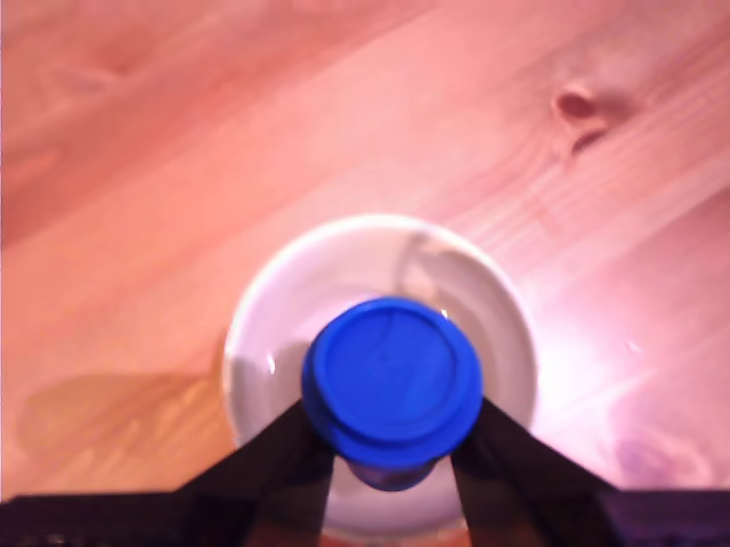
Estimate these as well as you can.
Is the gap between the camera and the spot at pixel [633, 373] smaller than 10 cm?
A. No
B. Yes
A. No
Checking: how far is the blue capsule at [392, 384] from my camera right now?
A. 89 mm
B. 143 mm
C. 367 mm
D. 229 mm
A. 89 mm
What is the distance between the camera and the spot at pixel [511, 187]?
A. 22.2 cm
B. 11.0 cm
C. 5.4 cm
A. 22.2 cm
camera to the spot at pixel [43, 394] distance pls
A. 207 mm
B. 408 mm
A. 207 mm
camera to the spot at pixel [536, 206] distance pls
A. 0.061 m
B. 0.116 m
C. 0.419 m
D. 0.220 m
D. 0.220 m
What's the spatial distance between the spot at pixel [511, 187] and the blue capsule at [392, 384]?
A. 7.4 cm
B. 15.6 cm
B. 15.6 cm
